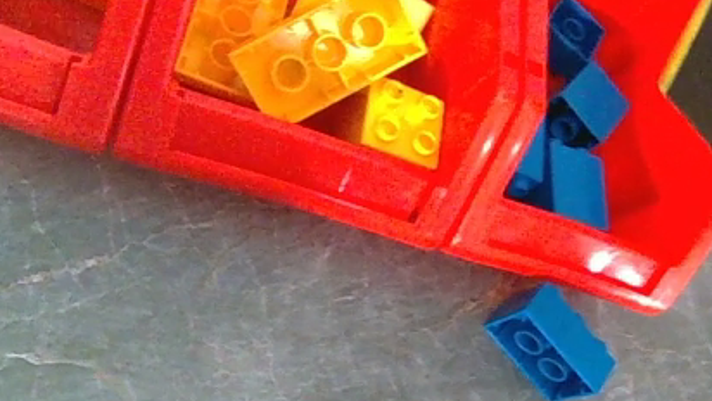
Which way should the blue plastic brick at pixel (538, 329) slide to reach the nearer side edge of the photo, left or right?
right
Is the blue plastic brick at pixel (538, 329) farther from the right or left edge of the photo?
left
